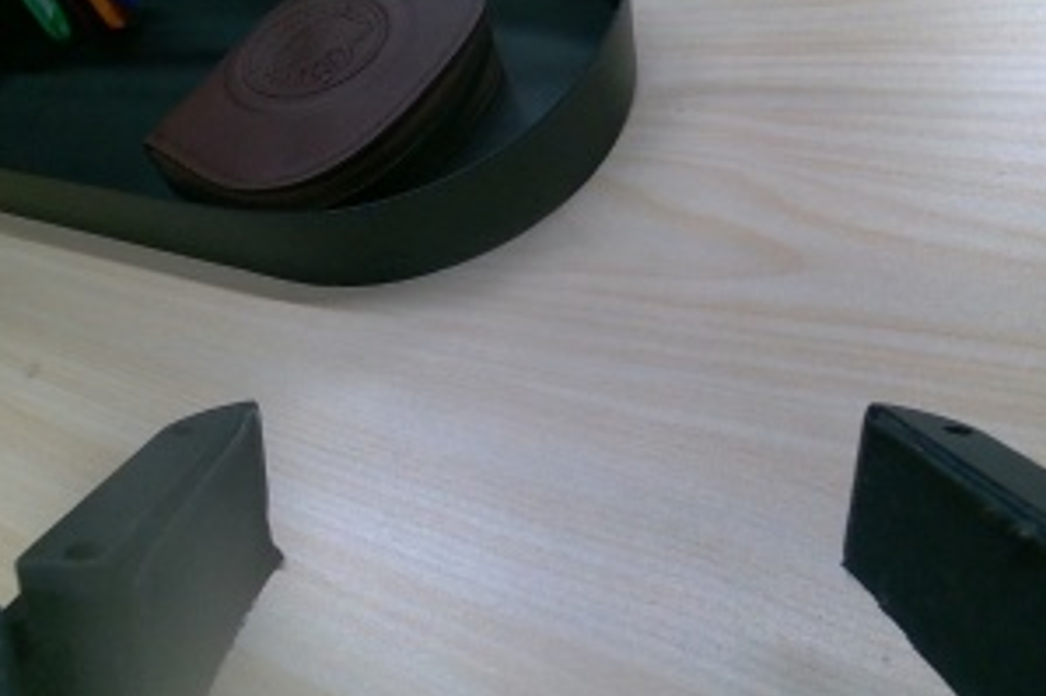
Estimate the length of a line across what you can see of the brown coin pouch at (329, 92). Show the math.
Real size ~ 9.3 cm
Edge pixels: (194, 92), (495, 92)
Apparent size = 495 - 194 = 301 px
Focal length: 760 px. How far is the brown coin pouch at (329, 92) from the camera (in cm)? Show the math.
Depth = focal length * real size / apparent size = 760 * 9.3 / 301 = 23.5 cm
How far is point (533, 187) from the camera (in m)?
0.20
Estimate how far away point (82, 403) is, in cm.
22.0
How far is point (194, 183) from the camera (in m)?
0.22
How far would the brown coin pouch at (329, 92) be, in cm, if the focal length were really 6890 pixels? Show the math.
Depth = focal length * real size / apparent size = 6890 * 9.3 / 301 = 212.9 cm
